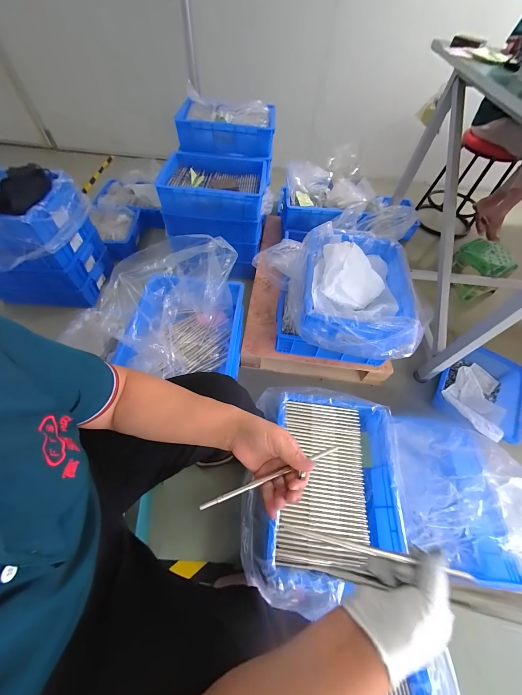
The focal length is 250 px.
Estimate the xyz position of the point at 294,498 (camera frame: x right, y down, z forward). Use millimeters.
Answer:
(44, 198, 327)

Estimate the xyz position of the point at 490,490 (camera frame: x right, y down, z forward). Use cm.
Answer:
(62.2, 38.8, 67.5)

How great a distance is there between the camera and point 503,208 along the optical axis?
125.8 centimetres

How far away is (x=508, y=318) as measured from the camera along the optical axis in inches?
26.70

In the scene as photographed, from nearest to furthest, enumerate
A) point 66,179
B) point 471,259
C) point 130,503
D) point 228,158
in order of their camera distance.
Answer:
point 130,503 < point 66,179 < point 228,158 < point 471,259

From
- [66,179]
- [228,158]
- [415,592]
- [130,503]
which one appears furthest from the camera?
[228,158]

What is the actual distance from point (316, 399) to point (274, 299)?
50.6cm

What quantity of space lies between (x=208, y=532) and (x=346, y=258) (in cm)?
89.8

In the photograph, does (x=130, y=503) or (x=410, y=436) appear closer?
(x=130, y=503)

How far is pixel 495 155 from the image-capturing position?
3.970 feet

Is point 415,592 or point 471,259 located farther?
point 471,259

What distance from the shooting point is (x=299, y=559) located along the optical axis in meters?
0.540

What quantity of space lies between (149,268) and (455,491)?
3.421ft

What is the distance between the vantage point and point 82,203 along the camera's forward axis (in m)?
0.994

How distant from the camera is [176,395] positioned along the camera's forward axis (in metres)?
0.389

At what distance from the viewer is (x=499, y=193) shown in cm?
130.7

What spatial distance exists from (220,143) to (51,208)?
28.53 inches

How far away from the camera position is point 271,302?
1061 millimetres

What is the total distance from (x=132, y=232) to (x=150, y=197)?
0.239 metres

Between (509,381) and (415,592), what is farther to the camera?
(509,381)

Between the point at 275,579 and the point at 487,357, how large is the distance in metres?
1.114

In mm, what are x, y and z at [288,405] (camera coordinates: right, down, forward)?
(96, 202, 870)

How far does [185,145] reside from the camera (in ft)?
3.680
